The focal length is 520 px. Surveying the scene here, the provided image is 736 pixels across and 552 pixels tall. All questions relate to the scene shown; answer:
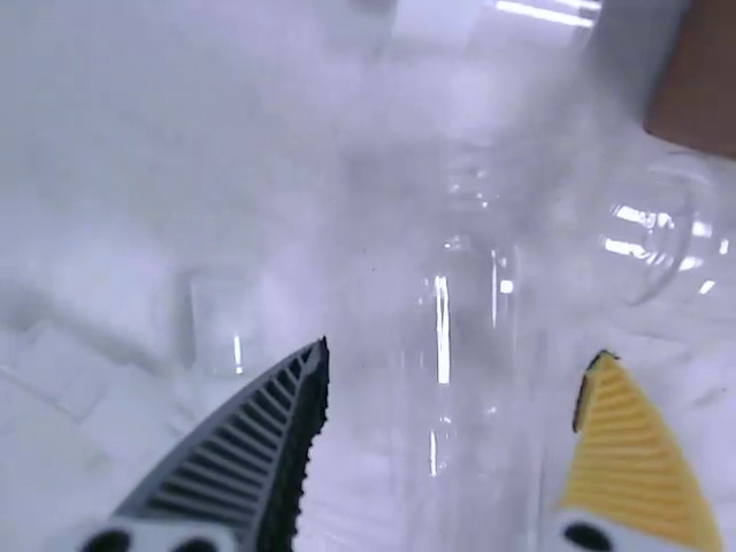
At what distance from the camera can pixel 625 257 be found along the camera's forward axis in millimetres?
143

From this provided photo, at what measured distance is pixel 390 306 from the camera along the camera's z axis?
14.8 cm

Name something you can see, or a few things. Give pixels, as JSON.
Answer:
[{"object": "bare clear plastic bottle", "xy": [443, 288]}]

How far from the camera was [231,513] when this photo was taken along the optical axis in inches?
3.23

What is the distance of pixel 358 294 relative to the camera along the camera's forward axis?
0.479 feet

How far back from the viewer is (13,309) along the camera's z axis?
14.6 centimetres

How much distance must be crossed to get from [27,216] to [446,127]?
112 millimetres

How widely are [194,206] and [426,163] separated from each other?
0.201 ft

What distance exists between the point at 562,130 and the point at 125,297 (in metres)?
0.124

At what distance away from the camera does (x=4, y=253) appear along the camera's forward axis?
0.140m

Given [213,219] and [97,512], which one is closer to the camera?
[213,219]

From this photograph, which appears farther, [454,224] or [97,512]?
[97,512]

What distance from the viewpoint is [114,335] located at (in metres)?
0.149

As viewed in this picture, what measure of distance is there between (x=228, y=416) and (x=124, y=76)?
0.085m

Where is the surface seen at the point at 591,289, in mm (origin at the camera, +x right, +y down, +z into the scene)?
(63, 3, 147)

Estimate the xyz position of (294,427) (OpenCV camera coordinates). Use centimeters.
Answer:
(-1.5, 2.9, 10.2)

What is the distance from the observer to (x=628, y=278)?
0.477ft

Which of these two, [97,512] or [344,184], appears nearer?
[344,184]
